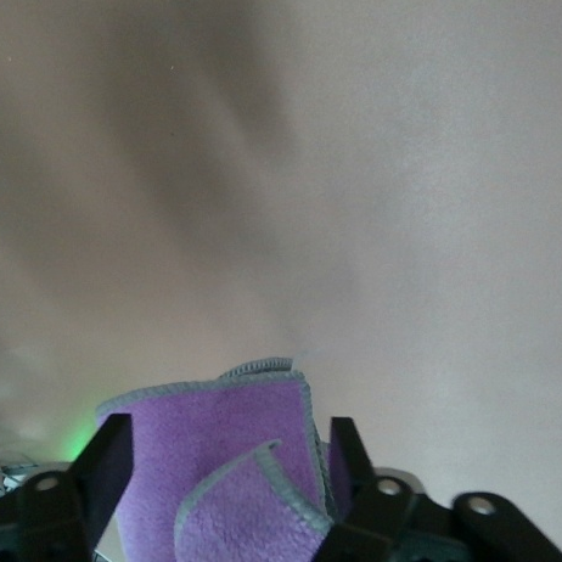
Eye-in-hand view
Q1. Current distance from fingertips to the towel seen at (228, 485)? (in m) Round it.
A1. 0.01 m

